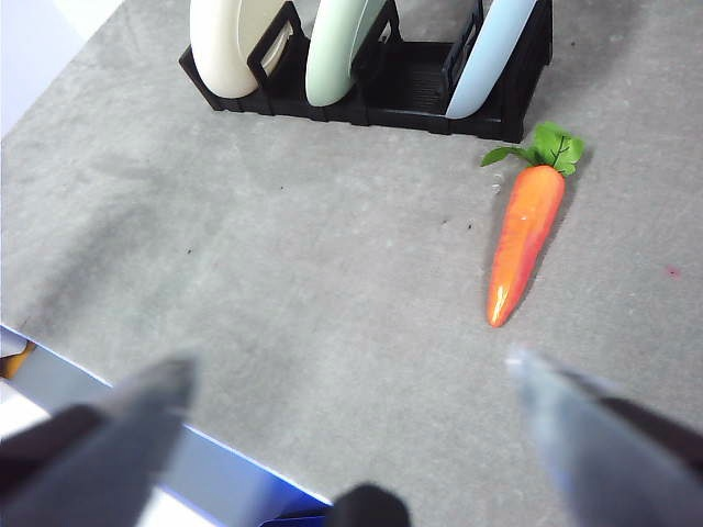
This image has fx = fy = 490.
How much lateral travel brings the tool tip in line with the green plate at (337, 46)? left 0.8 inches
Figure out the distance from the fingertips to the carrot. 11.5 inches
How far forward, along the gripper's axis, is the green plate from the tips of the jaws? 14.5 inches
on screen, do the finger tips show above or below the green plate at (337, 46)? below
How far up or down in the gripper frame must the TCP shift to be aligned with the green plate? up 3.6 inches
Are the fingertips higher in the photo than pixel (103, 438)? yes
